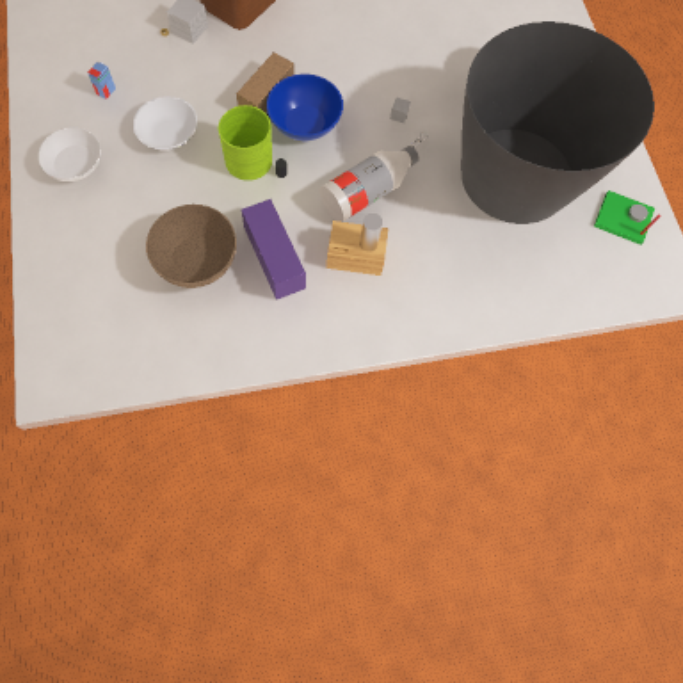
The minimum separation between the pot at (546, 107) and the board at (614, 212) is 2 in.
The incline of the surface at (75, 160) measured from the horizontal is 0°.
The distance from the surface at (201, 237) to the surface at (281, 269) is 6 in.
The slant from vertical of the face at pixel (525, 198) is 11°.
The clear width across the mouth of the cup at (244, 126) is 3 in.
